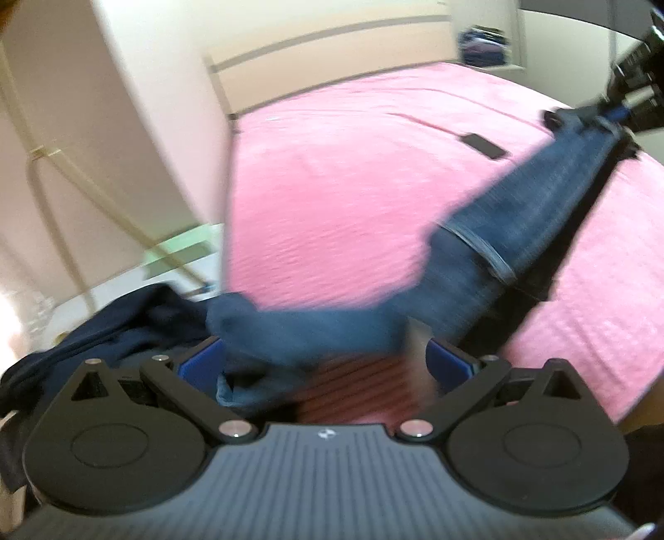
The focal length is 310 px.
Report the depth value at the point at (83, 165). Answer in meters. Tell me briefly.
0.513 m or so.

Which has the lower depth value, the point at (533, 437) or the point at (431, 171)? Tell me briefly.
Looks like the point at (533, 437).

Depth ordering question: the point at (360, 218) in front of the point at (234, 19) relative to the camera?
yes

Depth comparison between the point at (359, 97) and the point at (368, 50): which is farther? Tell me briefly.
The point at (368, 50) is deeper.

